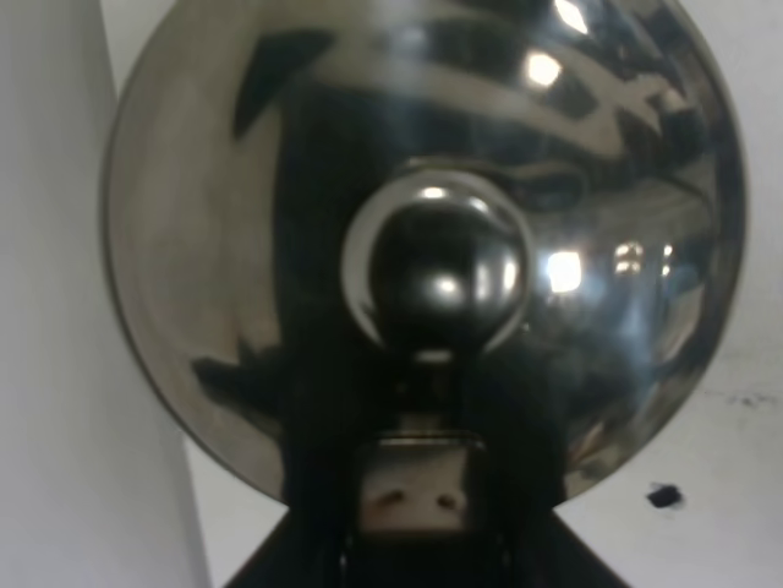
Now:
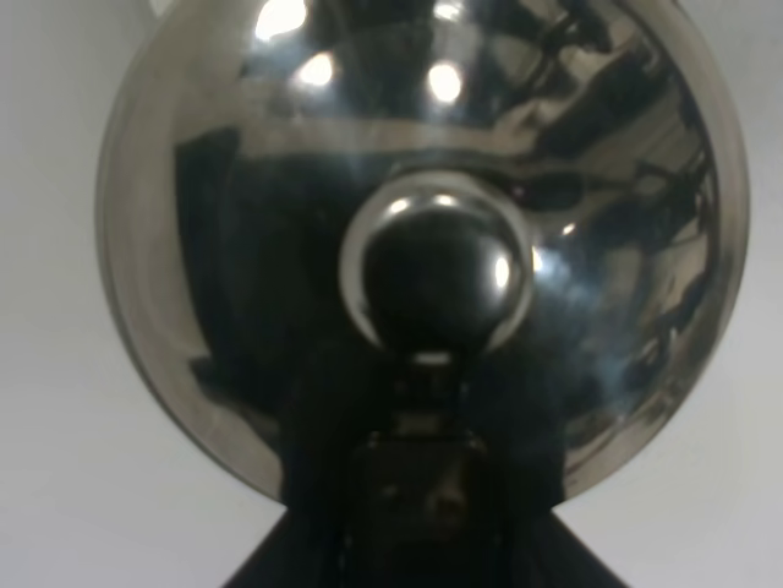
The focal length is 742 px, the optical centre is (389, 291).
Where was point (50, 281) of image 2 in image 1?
out of view
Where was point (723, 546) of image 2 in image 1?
out of view
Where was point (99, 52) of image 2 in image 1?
out of view
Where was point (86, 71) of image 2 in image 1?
out of view
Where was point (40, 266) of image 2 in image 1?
out of view
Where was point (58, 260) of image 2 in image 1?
out of view
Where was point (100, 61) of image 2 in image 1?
out of view
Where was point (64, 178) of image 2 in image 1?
out of view
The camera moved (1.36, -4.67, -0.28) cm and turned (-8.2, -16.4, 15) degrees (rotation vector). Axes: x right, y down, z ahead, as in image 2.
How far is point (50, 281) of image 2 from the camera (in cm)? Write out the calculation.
Match in image 1: out of view, so can't triangulate
Estimated depth ~ 27.5 cm
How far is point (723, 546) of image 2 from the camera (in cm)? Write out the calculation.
Match in image 1: out of view, so can't triangulate
Estimated depth ~ 30.7 cm
